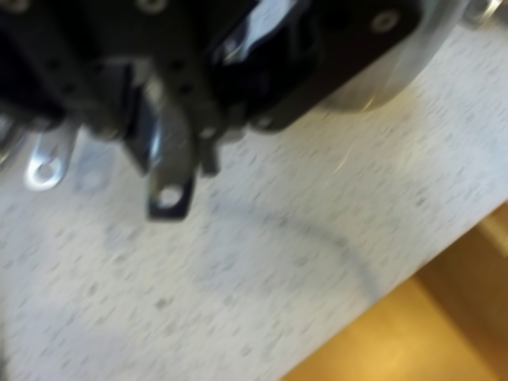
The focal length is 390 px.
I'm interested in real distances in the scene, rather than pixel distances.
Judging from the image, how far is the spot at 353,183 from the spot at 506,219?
129.4 cm or so.
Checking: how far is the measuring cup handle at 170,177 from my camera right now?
I'd estimate 15.9 cm.
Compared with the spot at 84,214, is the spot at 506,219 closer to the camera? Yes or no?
No.
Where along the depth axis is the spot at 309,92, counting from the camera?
That's 10.4 cm.
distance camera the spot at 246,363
Its depth is about 17.4 cm.
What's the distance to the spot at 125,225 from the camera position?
Depth: 19.4 cm.
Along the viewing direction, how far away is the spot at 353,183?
The depth is 21.1 cm.
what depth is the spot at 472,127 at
About 23.0 cm from the camera.
